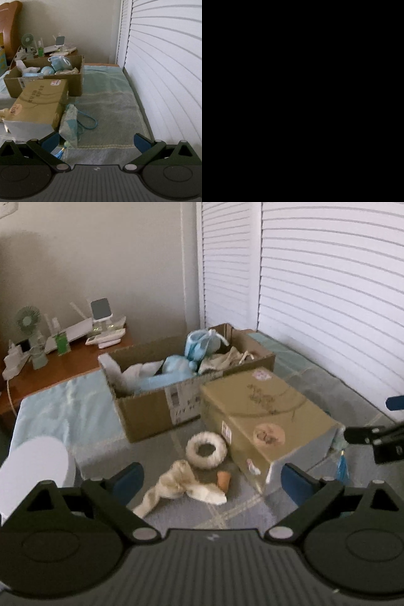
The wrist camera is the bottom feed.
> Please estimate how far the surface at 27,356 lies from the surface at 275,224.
33.8 inches
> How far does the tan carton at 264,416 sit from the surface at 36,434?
13.2 inches
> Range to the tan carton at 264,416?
8.5 inches
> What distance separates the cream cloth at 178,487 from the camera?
7.9 inches
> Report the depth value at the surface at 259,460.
7.5 inches
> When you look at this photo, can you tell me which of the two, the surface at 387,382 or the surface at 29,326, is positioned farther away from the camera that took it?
The surface at 29,326
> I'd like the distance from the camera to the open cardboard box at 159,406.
10.4 inches
